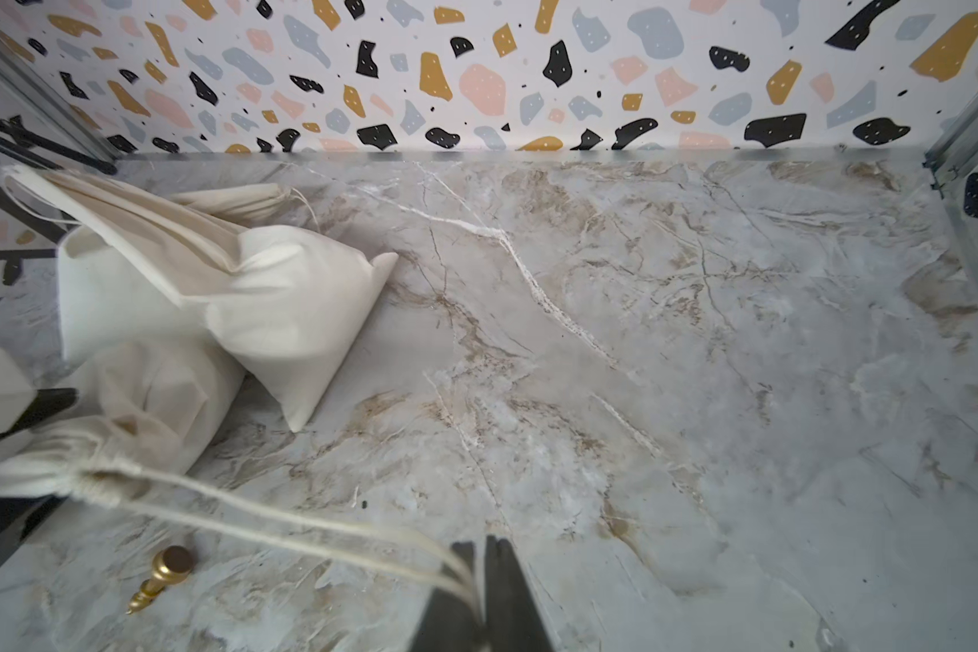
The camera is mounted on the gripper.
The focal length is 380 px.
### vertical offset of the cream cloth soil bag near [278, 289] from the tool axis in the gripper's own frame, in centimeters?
The gripper should go 2.2 cm down.

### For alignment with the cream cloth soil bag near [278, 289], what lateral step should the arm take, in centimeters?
17.6 cm to the left, approximately.

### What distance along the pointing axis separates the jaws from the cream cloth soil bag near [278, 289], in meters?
Roughly 0.248 m ahead of the tips.

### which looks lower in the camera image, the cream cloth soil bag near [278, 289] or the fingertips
In the camera image, the fingertips appear lower than the cream cloth soil bag near [278, 289].

